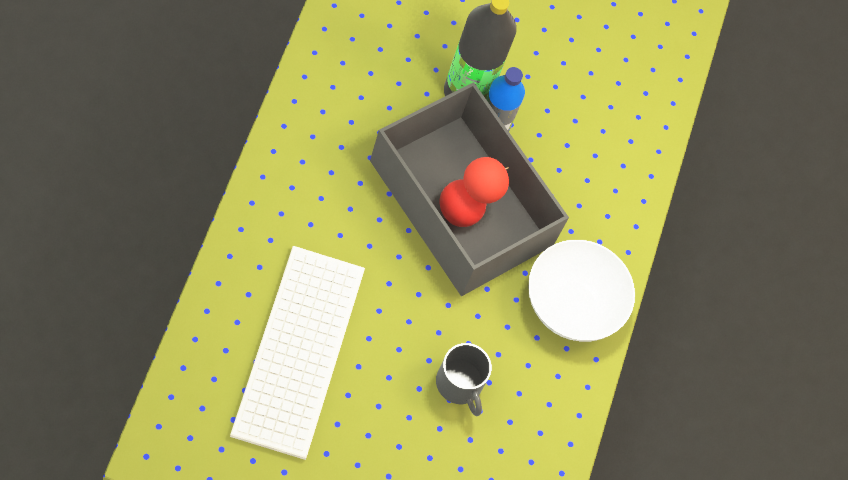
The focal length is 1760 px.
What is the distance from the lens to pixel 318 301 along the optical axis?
299.6cm

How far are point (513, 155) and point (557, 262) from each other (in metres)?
0.203

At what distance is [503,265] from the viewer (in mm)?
3044

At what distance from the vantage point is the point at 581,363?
9.989 feet

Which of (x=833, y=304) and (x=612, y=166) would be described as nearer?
(x=612, y=166)

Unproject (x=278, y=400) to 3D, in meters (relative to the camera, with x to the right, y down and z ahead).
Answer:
(-0.241, 0.266, 2.913)

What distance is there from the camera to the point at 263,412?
9.516ft

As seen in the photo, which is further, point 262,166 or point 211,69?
point 211,69

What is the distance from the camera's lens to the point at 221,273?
3008 millimetres

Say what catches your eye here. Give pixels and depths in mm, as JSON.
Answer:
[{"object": "keyboard", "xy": [298, 353], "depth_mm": 2955}]

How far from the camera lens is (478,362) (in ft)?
9.784

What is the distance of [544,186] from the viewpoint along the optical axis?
119.62 inches

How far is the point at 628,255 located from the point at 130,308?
109.0 centimetres

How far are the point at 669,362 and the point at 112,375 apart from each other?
3.855ft

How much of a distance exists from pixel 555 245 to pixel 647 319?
80.4 centimetres

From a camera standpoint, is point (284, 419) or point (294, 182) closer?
point (284, 419)

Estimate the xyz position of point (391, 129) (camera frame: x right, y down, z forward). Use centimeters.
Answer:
(-5.6, -19.1, 304.8)

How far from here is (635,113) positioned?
128.66 inches
